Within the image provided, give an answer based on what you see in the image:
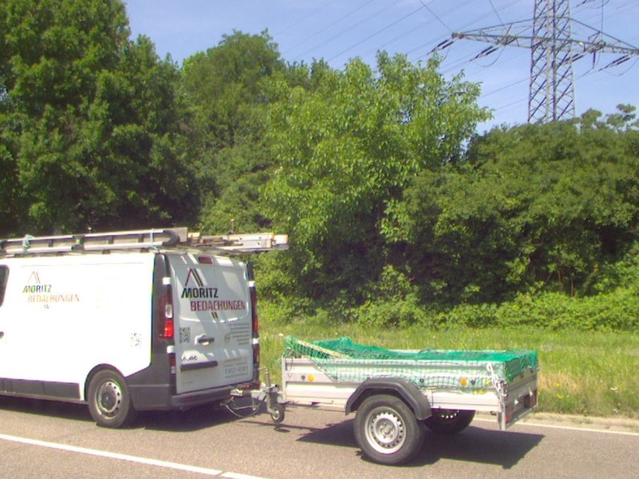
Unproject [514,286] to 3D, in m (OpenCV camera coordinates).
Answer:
(5.16, 1.22, 18.55)

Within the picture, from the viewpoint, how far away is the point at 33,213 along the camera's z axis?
76.4 feet

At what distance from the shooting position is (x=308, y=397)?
6.54m

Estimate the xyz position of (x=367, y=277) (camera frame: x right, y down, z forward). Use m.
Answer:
(1.37, 1.08, 20.12)

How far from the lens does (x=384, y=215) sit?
68.0 ft

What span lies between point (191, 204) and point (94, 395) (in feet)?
65.0

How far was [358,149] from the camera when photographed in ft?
64.9

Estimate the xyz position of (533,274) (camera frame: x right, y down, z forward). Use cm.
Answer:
(562, 91, 1845)

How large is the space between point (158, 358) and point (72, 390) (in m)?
1.32

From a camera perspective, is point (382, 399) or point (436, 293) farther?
point (436, 293)

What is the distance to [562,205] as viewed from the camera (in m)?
18.1

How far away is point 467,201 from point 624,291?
442cm

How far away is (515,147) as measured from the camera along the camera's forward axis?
19746 mm

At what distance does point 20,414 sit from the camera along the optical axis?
8.10 meters

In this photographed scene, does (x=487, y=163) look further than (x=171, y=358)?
Yes

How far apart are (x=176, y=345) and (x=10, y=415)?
99.2 inches

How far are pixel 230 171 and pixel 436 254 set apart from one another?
12.5 meters

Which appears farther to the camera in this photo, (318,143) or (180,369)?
(318,143)

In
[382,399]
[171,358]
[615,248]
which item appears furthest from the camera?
[615,248]

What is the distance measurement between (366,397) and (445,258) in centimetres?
1294

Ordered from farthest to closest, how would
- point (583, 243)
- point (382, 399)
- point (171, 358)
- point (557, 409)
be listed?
point (583, 243) > point (557, 409) > point (171, 358) > point (382, 399)

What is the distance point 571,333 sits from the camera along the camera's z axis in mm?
15929

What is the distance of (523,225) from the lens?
1793 cm
